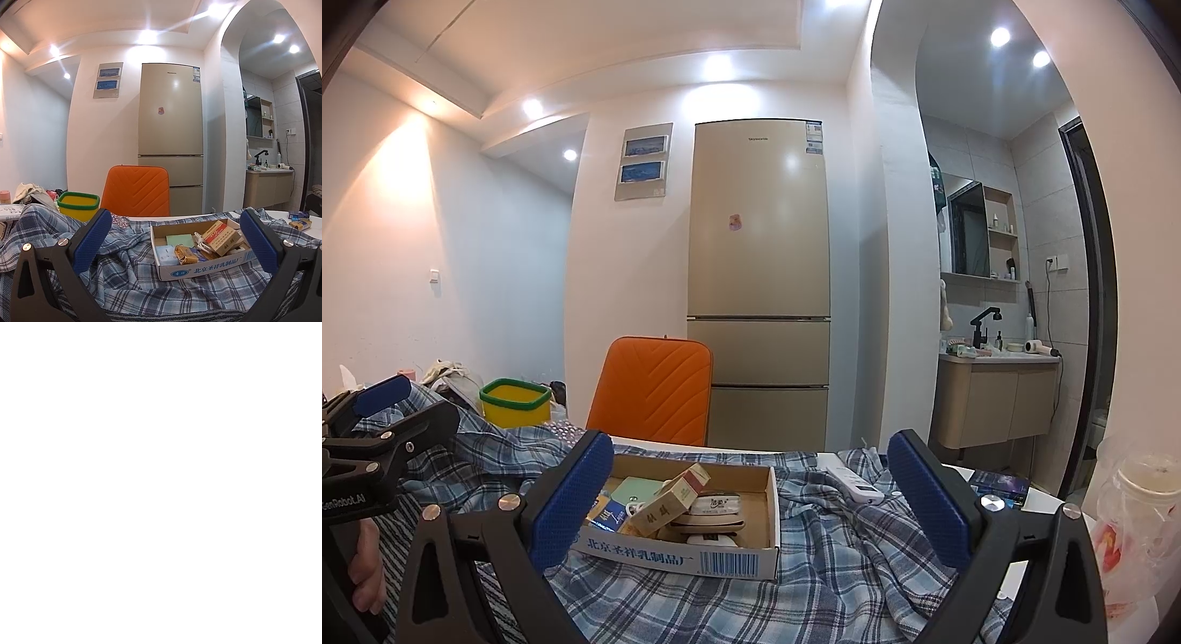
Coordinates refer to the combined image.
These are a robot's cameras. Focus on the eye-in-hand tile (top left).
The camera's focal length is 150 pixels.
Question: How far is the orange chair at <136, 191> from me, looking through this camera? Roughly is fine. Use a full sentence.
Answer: In this image, the depth of the orange chair at <136, 191> is roughly 30 in.

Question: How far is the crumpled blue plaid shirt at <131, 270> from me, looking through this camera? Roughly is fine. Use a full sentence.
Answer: In this image, the depth of the crumpled blue plaid shirt at <131, 270> is roughly 9 in.

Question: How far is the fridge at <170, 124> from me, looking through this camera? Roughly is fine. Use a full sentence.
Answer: In this image, the depth of the fridge at <170, 124> is roughly 46 in.

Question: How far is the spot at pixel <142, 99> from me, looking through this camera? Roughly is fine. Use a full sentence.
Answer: In this image, the depth of the spot at pixel <142, 99> is roughly 45 in.

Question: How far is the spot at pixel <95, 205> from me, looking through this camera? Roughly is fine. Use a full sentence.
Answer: In this image, the depth of the spot at pixel <95, 205> is roughly 16 in.

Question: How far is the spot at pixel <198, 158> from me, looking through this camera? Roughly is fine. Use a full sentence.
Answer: In this image, the depth of the spot at pixel <198, 158> is roughly 47 in.

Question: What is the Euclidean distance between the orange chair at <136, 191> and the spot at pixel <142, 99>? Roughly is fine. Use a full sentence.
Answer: distance from the orange chair at <136, 191> to the spot at pixel <142, 99> is roughly 30 in

